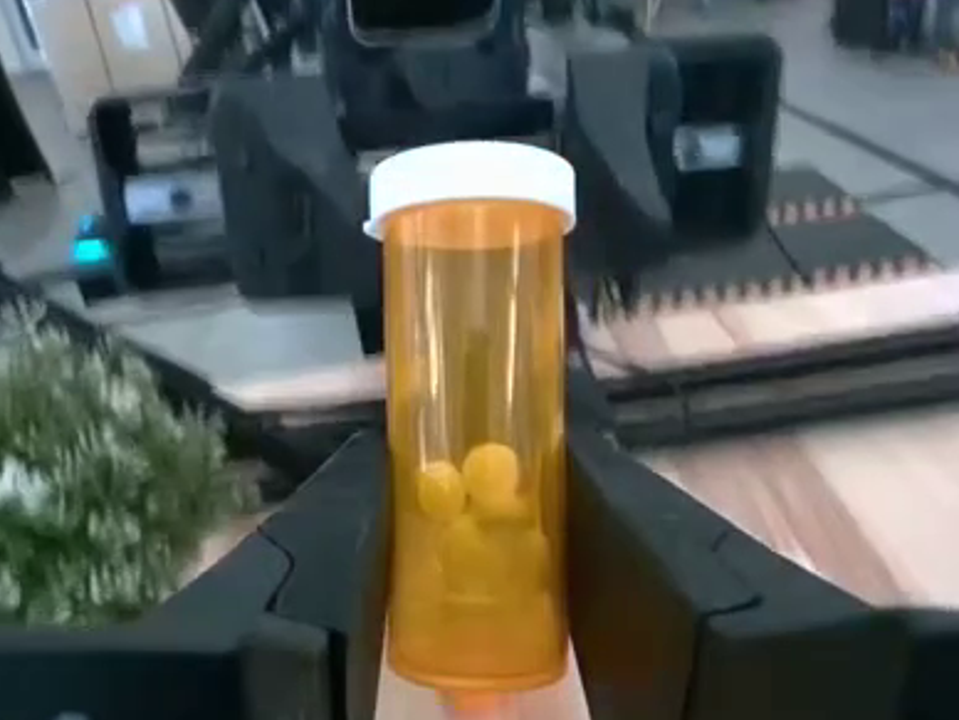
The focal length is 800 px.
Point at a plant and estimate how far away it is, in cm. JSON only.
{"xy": [16, 505], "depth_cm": 29.5}
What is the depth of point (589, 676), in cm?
8.8
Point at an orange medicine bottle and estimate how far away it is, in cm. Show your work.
Position in the image: (470, 199)
Opposite edges: (470, 142), (470, 689)
Size in the image = 689 − 142 = 547 px
True size ≈ 6.3 cm
Depth = focal length × true size ÷ size in the image = 800 × 6.3 ÷ 547 = 9.2 cm
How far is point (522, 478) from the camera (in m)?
0.092
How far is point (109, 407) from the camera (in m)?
0.327
